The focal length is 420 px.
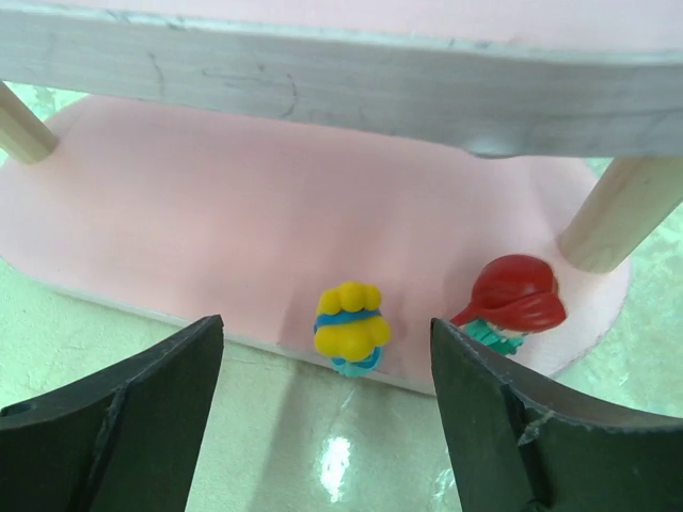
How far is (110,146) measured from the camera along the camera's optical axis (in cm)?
28.3

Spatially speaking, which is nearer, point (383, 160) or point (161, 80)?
point (161, 80)

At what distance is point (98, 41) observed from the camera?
2.37 inches

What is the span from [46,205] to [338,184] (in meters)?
0.188

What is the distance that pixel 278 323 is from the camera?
20.8cm

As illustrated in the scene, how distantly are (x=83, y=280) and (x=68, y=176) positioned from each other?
86 mm

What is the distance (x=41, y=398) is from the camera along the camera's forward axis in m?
0.080

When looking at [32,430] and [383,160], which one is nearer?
[32,430]

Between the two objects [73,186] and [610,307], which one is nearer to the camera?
[610,307]

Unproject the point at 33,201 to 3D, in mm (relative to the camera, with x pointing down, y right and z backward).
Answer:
(-38, -204, -266)

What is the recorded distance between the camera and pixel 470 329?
19.1cm

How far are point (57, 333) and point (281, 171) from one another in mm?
167

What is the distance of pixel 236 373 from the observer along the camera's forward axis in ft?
0.744

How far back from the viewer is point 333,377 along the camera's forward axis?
22.1cm

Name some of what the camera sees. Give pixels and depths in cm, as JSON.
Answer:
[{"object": "tan posts", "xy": [619, 213], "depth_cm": 17.0}, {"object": "red-haired toy", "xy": [514, 301], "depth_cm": 15.4}, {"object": "bottom board", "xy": [213, 213], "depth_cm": 24.7}, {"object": "yellow-haired toy", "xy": [350, 325], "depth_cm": 15.4}]

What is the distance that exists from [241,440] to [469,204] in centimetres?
17.4

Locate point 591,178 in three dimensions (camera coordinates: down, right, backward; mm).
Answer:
(-46, 138, -234)

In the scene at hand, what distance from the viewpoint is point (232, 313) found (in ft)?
0.701
